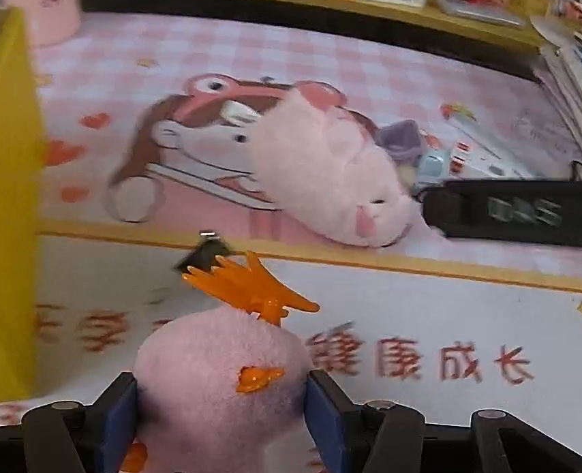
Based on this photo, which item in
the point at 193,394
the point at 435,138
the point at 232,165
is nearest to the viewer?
the point at 193,394

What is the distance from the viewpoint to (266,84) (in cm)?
45.7

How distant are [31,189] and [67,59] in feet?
0.796

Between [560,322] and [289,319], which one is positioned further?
[560,322]

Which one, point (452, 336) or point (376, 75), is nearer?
point (452, 336)

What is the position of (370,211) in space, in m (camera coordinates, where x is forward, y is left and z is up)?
(0.286, -0.045, 0.014)

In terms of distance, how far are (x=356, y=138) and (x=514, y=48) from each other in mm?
428

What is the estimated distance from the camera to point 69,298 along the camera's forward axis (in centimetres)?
26.3

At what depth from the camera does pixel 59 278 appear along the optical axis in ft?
0.889

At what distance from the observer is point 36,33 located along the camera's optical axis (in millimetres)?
455

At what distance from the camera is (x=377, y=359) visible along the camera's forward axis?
267mm

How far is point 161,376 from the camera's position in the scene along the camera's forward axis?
0.124m

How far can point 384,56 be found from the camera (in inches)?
21.32

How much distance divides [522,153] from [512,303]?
0.198 meters

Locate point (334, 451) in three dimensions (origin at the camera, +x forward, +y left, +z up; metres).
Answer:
(0.103, -0.010, -0.046)

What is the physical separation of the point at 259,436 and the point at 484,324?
0.212 m

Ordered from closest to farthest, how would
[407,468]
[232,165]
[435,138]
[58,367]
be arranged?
[407,468] → [58,367] → [232,165] → [435,138]

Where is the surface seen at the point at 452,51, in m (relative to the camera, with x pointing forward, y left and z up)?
(0.601, -0.212, 0.236)

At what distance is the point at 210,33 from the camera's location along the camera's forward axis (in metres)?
0.523

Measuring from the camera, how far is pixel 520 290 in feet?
1.050

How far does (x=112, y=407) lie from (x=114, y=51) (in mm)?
456

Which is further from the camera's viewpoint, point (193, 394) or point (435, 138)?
point (435, 138)

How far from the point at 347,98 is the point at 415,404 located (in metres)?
0.299
